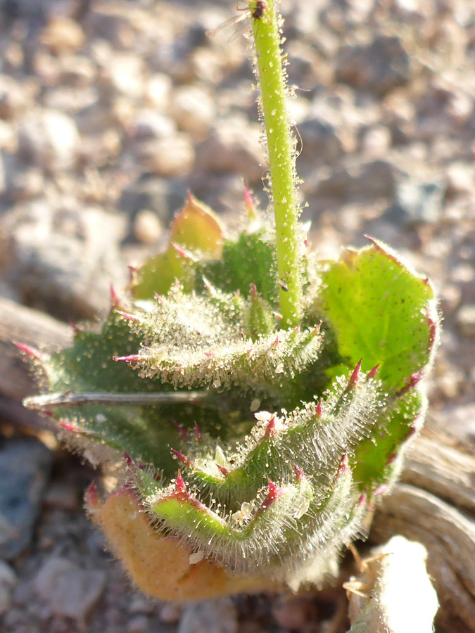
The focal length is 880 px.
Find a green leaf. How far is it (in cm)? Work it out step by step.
Location: (121, 380)
Opposite edges: (63, 350), (174, 463)
Size in pixels = √((174 - 63)² + (463 - 350)²) = 158 px
True size ≈ 1.7 cm
Distance = focal length · true size / size in pixels = 880 · 1.7 / 158 = 9.5 cm
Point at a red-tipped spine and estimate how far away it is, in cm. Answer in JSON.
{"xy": [249, 203], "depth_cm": 9.8}
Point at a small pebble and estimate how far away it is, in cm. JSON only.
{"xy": [69, 588], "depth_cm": 11.1}
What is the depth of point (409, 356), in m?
0.089
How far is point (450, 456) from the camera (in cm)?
10.4
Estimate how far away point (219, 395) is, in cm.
9.3
